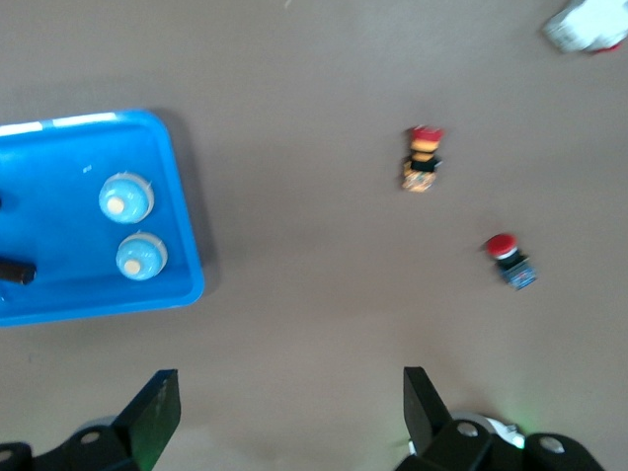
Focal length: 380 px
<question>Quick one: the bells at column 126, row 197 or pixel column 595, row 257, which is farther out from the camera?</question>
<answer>The more distant is pixel column 595, row 257.</answer>
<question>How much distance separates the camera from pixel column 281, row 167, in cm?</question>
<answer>The camera is 49.7 cm from pixel column 281, row 167.</answer>
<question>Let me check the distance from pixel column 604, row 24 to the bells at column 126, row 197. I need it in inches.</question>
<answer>Straight line: 22.8 in.</answer>
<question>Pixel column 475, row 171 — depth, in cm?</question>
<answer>That's 50.2 cm.</answer>
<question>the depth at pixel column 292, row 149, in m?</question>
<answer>0.490 m from the camera.</answer>
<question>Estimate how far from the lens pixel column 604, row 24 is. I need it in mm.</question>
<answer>It's 412 mm away.</answer>
